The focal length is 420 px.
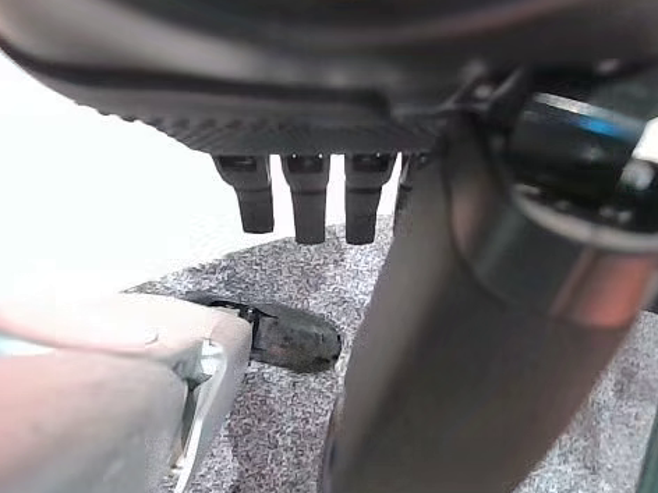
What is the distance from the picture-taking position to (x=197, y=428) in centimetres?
17.3

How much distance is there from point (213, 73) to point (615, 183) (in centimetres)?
5.3

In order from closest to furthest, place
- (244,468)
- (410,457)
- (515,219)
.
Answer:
(515,219) → (410,457) → (244,468)

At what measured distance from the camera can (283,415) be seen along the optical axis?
462 millimetres

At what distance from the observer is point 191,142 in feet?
0.29

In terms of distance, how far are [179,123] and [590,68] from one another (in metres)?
0.06

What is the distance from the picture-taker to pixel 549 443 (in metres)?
0.06

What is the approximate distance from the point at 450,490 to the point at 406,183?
0.10 m

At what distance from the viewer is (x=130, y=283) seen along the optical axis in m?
0.48

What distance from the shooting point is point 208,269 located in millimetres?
491

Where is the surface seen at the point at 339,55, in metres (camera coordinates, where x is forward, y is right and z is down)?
(0.052, 0.001, -0.024)

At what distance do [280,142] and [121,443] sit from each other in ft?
0.31

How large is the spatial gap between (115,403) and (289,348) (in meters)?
0.34

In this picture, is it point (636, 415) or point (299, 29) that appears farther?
point (636, 415)

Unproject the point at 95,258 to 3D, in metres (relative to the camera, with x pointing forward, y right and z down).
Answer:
(0.481, -0.263, 0.014)

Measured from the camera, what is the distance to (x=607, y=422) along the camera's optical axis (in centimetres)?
51.0

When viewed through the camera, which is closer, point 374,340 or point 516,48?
point 516,48

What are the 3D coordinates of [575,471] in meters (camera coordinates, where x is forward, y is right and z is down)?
(0.490, 0.297, 0.272)

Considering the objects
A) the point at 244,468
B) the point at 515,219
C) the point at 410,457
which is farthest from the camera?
the point at 244,468

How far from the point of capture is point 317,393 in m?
0.47

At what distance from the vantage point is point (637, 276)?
50mm

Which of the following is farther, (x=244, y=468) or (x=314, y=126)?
(x=244, y=468)

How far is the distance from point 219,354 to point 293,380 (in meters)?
0.28
